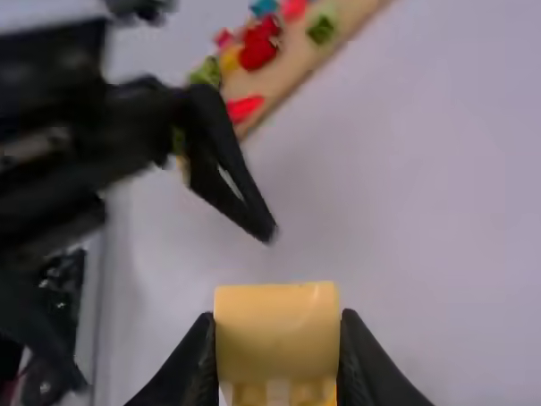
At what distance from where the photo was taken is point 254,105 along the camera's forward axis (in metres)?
0.44

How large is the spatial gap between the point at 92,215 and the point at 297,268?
163 millimetres

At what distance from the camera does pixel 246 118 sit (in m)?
0.44

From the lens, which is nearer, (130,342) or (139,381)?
(139,381)

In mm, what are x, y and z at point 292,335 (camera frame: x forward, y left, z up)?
(77, -5, -29)

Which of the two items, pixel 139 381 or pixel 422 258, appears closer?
pixel 422 258

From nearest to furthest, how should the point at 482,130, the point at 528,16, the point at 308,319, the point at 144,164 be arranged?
the point at 308,319, the point at 144,164, the point at 482,130, the point at 528,16

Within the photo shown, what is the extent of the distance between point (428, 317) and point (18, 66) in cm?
22.8

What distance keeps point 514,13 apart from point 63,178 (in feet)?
1.13

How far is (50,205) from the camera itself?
16.4cm

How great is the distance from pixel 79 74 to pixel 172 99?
4.6 centimetres

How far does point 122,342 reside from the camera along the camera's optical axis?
0.39 metres

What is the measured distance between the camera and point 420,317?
0.21m

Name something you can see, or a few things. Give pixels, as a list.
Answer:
- block (276,338)

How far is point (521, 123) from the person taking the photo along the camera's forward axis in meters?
0.23

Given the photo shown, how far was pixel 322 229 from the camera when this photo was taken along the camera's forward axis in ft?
0.95

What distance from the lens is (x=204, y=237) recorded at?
389mm

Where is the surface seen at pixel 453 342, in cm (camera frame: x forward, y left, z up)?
(19.2, -10.2, -7.8)
